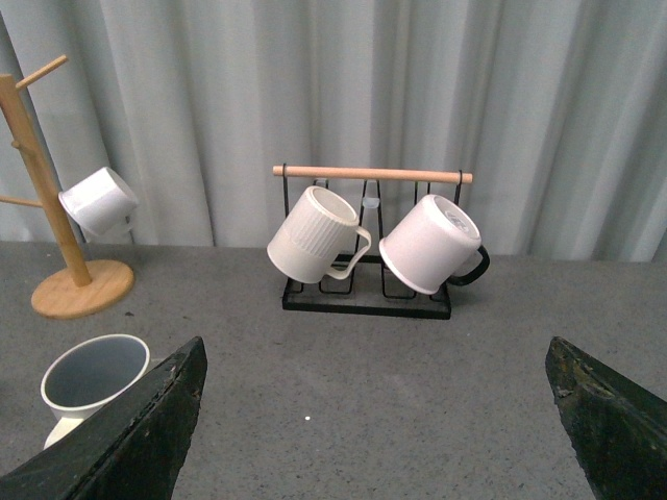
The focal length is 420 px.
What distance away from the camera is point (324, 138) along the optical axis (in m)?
0.63

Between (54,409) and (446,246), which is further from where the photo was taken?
(446,246)

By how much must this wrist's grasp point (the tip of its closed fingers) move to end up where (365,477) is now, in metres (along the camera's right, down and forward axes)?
(0.019, 0.171, 0.258)

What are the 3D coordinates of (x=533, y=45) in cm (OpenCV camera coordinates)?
(26.4, -27.9, 54.7)

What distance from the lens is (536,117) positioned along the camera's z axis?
1.910 feet

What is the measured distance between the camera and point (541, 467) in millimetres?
366

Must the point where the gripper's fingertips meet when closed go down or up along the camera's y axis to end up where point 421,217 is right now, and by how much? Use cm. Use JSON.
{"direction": "up", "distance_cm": 6.5}

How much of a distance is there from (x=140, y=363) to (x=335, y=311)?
255 millimetres

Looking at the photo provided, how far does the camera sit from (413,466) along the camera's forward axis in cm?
36.8

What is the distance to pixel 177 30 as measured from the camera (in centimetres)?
53.5

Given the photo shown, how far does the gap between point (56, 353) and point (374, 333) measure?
38.2cm

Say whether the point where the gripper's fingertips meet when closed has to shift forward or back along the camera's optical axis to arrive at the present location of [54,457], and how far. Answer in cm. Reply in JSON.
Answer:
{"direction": "back", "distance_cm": 3.8}

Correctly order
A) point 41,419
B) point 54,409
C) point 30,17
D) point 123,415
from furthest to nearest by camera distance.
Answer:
point 30,17
point 41,419
point 54,409
point 123,415

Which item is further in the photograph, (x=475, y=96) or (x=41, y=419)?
(x=475, y=96)

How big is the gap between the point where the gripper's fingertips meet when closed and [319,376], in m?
0.38

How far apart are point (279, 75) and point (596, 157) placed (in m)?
0.47

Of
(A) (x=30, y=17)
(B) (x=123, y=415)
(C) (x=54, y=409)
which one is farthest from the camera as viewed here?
(A) (x=30, y=17)

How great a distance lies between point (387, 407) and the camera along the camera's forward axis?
42.1 cm

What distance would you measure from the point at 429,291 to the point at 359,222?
11.7 centimetres

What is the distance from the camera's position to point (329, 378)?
1.495 feet

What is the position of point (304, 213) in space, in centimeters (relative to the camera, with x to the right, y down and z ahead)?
(-3.4, -4.8, 47.9)

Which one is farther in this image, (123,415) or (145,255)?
(145,255)

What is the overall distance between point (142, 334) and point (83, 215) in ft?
0.55

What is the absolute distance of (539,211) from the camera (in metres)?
0.68

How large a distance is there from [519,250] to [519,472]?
419 millimetres

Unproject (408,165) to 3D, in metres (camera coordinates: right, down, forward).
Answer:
(0.117, -0.143, 0.658)

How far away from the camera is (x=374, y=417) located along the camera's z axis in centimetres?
41.2
